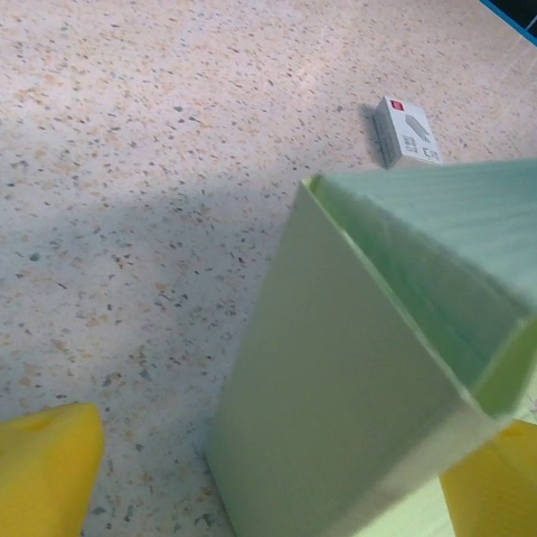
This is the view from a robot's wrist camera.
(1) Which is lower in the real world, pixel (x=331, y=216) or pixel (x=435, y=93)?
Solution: pixel (x=435, y=93)
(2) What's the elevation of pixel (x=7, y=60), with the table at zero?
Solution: 0.0 cm
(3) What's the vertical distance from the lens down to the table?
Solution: 14.2 cm
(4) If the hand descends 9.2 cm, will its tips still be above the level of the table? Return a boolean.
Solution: false
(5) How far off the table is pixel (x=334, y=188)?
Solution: 10.3 cm
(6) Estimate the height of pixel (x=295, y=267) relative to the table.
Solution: 8.9 cm
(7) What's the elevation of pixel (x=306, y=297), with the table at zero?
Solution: 8.8 cm
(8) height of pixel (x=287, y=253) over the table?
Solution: 8.9 cm
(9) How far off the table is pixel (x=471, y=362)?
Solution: 10.8 cm
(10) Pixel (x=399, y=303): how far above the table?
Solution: 10.4 cm
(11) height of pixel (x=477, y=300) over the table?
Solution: 11.3 cm
